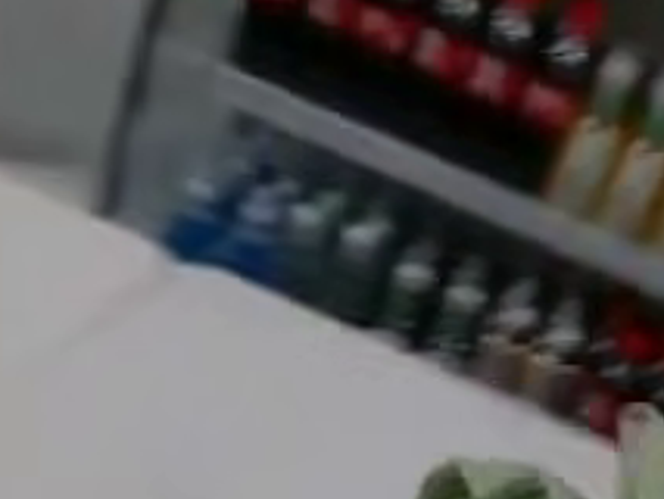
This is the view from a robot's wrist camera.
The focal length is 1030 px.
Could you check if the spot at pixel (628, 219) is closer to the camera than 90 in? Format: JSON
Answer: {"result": true}
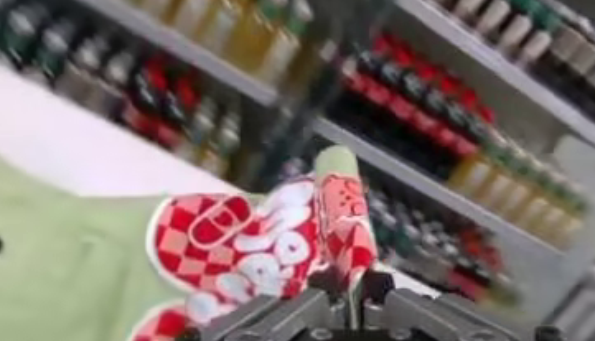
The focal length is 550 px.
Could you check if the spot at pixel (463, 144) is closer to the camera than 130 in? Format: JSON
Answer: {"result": true}
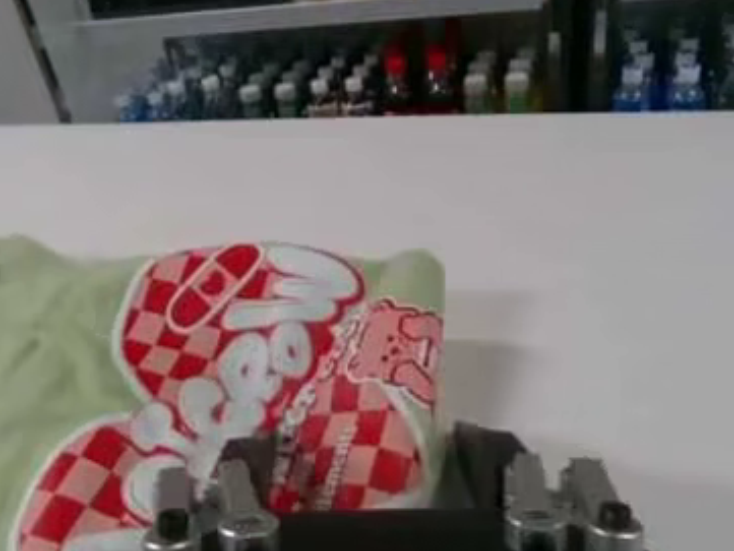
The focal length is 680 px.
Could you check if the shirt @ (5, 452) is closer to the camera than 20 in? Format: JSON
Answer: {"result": true}
